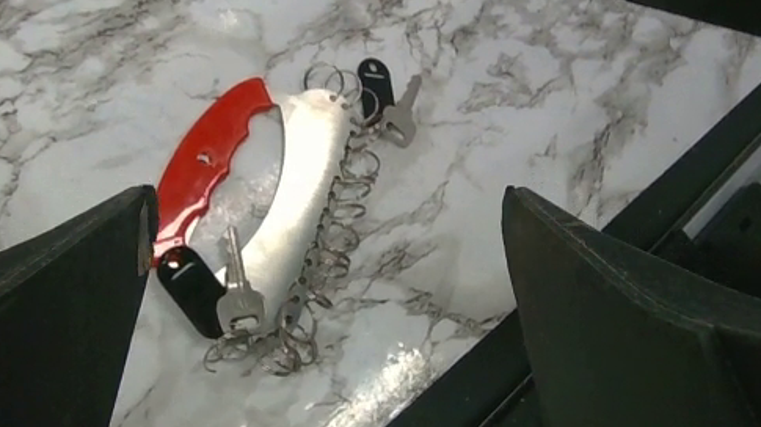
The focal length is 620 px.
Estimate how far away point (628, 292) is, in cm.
8.5
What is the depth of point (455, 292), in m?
0.344
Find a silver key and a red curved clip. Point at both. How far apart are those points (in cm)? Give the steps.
Silver key: pixel (240, 306), depth: about 29.4 cm
Red curved clip: pixel (201, 159), depth: about 32.0 cm
Offset across the image: about 7.4 cm
Depth offset = 32.0 - 29.4 = 2.6 cm
Total distance = sqrt(offset across the image^2 + depth offset^2) = sqrt(7.4^2 + 2.6^2) = 7.8 cm
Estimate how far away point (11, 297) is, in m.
0.087
